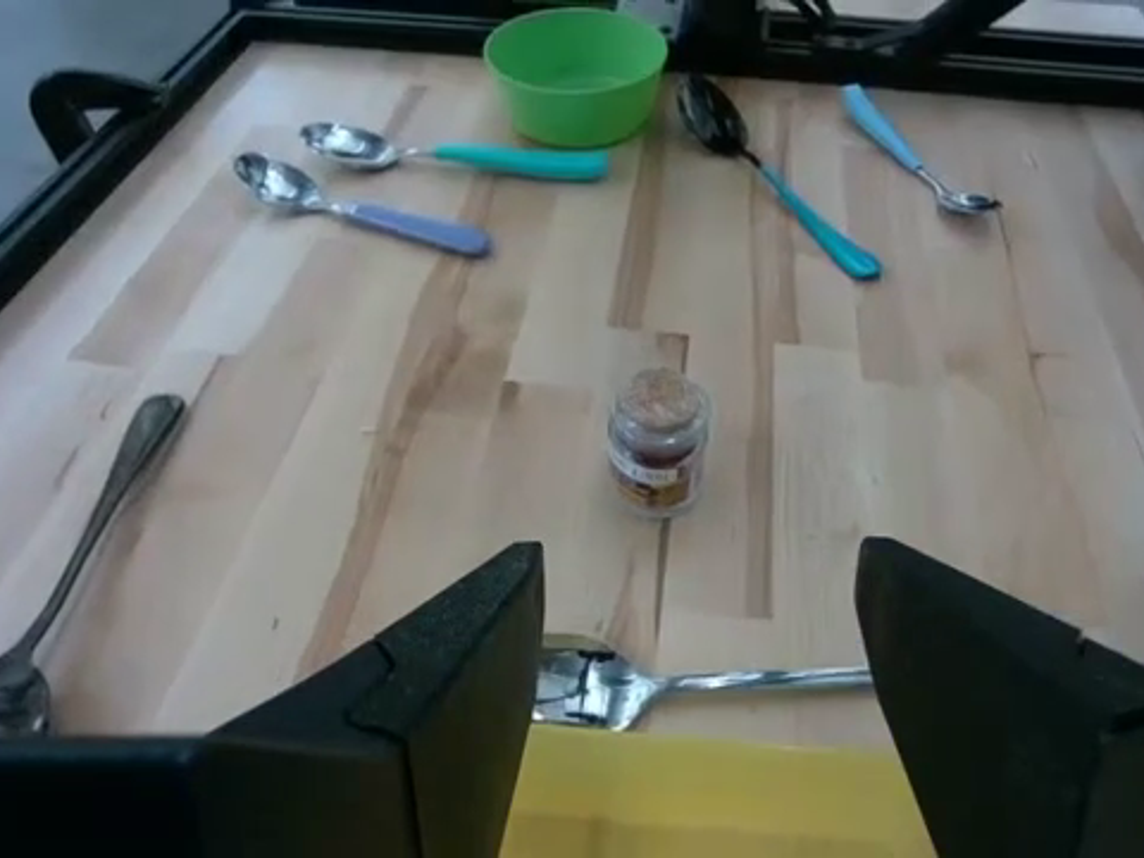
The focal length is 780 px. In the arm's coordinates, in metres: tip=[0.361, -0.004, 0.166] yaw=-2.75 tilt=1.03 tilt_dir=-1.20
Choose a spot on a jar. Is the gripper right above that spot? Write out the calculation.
Jar: at (656, 446)
Spot straight below the gripper: (654, 849)
Offset right in the image: about 0.001 m
Offset up in the image: about 0.129 m
Image right, in the arm's axes = (cos(yaw), sin(yaw)) = (cos(-2.75), sin(-2.75)) = (-0.924, -0.382)
Image up, in the arm's axes = (-sin(yaw), cos(yaw)) = (0.382, -0.924)
Move = offset right * image right + offset up * image up = 0.001 * (-0.924, -0.382) + 0.129 * (0.382, -0.924) = (0.048, -0.120) m
New position = tip + move = (0.361, -0.004) + (0.048, -0.120) = (0.409, -0.124) m
Length of the move = sqrt(0.048^2 + (-0.120)^2) = 0.129 m
Lined up (within 0.02 m)? 0.129 >= 0.02, so no
